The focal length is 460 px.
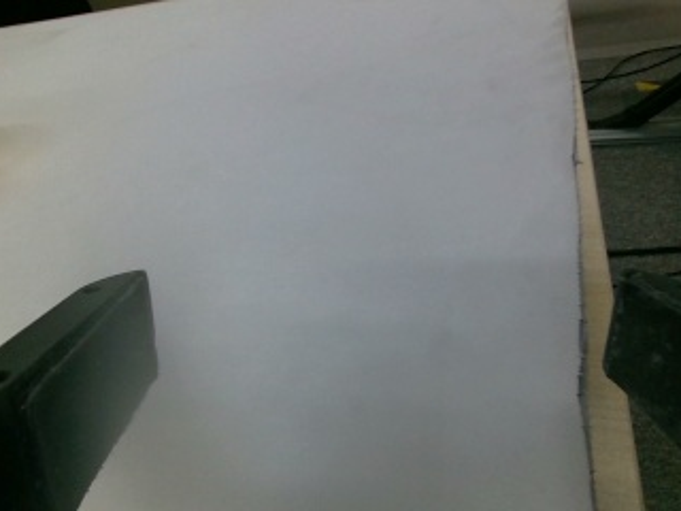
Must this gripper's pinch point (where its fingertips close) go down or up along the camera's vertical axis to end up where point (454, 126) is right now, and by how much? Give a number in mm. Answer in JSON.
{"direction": "up", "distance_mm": 64}

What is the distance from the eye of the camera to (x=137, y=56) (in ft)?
1.19

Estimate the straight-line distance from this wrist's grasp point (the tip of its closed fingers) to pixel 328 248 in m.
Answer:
0.06

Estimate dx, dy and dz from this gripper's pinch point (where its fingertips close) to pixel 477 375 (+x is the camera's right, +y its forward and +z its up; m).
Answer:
(0.030, 0.015, -0.027)

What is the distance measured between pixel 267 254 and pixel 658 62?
5.644ft

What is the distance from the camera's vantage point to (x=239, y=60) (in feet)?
1.02

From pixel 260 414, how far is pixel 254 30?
0.990 ft

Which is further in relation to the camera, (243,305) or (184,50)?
(184,50)

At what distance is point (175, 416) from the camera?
0.14 metres

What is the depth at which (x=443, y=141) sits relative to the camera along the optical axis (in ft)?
0.66

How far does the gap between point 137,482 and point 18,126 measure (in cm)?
29.6

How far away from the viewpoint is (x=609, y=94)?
54.71 inches

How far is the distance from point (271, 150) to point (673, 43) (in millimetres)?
1743

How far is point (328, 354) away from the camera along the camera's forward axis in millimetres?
142

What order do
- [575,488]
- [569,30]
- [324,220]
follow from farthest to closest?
[569,30] → [324,220] → [575,488]

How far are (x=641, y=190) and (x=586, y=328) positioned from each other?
1205mm

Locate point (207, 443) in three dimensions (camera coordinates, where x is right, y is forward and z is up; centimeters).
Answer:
(-3.8, 13.0, -5.3)

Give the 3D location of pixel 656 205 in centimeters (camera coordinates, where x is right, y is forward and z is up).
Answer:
(73.6, 107.9, 11.7)

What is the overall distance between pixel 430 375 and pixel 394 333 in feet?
0.06

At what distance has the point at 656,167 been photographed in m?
1.16

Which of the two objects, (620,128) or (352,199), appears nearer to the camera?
(352,199)

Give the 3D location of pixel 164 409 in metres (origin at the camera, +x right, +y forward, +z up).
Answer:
(-0.054, 0.140, -0.047)

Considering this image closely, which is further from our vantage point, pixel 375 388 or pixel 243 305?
pixel 243 305

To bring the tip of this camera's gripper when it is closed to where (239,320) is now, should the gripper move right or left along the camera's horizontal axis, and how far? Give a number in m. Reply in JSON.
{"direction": "left", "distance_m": 0.042}

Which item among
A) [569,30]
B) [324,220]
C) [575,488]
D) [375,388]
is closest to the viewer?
[575,488]

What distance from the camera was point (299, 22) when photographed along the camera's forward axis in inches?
13.19

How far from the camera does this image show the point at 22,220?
232mm
